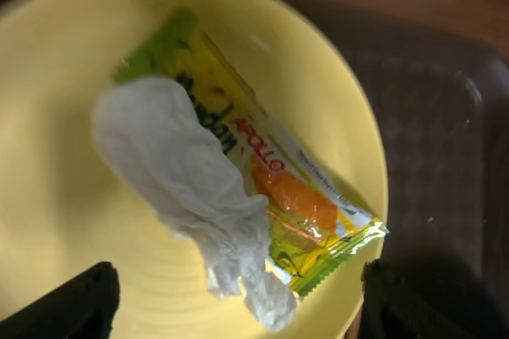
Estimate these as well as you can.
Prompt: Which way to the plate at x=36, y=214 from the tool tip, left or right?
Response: left

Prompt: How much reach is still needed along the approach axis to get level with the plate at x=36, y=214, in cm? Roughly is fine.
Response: about 3cm

